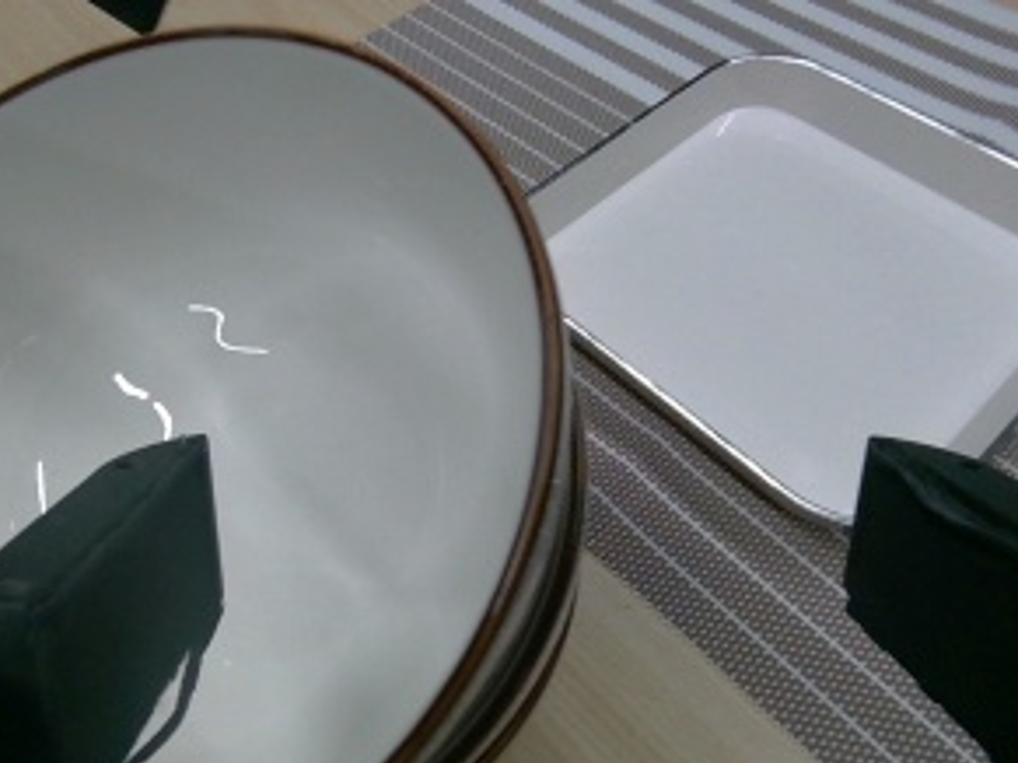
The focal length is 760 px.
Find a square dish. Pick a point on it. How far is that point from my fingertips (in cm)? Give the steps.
Where the fingertips would meet: at (527, 463), depth ≈ 11.2 cm
Square dish: at (841, 285), depth ≈ 24.5 cm
Ahead = object depth - fingertip depth = 24.5 - 11.2 = 13.3 cm
Right of the fingertips ≈ 11.2 cm
Down from the fingertips ≈ -5.0 cm
Straight-line distance = sqrt(ahead^2 + right^2 + down^2) = sqrt(13.3^2 + 11.2^2 + (-5.0)^2) = 18.1 cm
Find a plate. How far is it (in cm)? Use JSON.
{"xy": [260, 274], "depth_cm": 14.6}
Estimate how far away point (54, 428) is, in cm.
15.1
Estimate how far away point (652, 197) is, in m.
0.270
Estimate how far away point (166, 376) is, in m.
0.154
